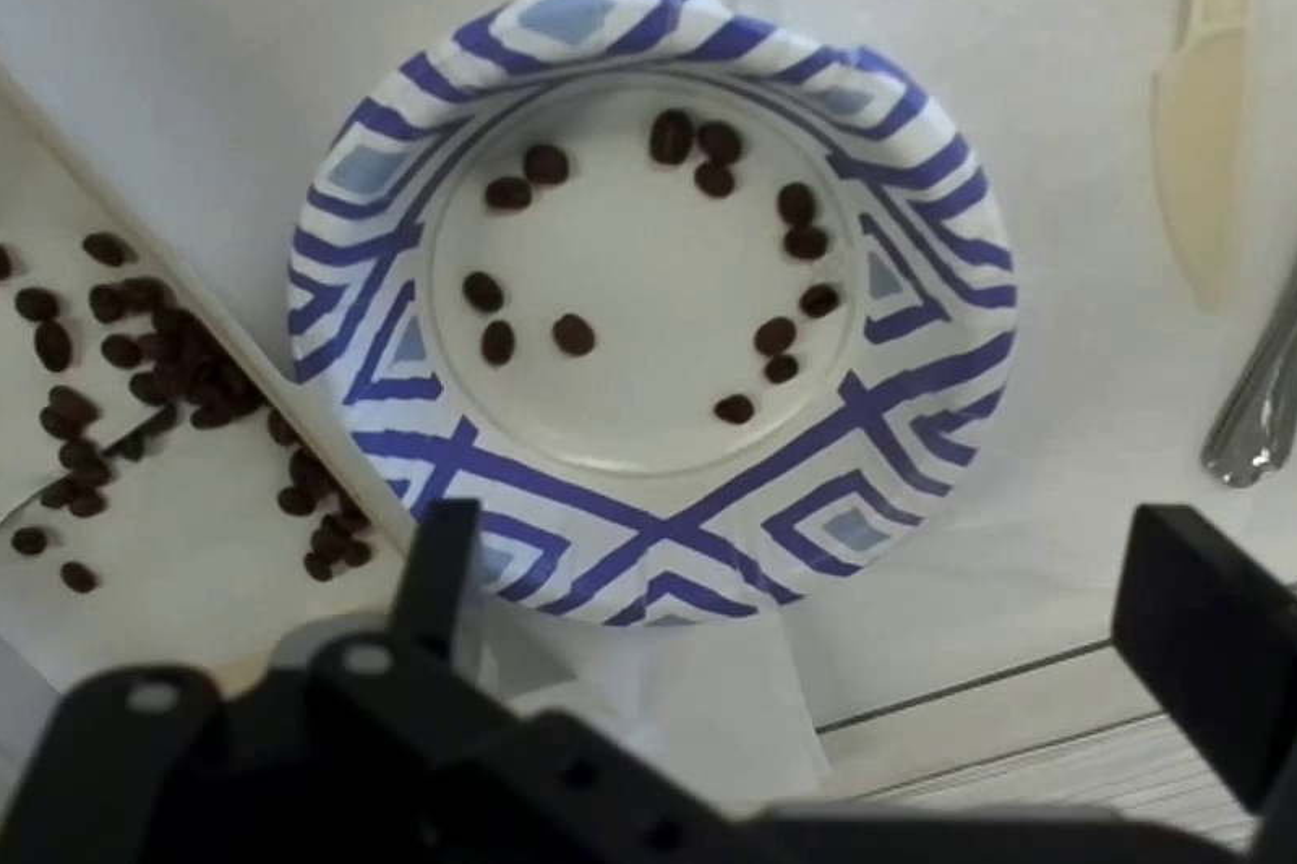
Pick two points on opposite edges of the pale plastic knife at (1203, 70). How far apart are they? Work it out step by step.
Actual size: about 1.8 cm
Opposite edges: (1157, 69), (1248, 72)
Size in the image = sqrt((1248 - 1157)^2 + (72 - 69)^2) = 91 px
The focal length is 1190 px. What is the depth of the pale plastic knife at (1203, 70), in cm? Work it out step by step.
Depth = focal length * actual size / size in the image = 1190 * 1.8 / 91 = 23.5 cm
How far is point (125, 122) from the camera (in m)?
0.262
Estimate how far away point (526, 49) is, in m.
0.214
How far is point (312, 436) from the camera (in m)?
0.254
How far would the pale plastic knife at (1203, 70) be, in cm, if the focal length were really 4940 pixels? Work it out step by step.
Depth = focal length * actual size / size in the image = 4940 * 1.8 / 91 = 97.7 cm
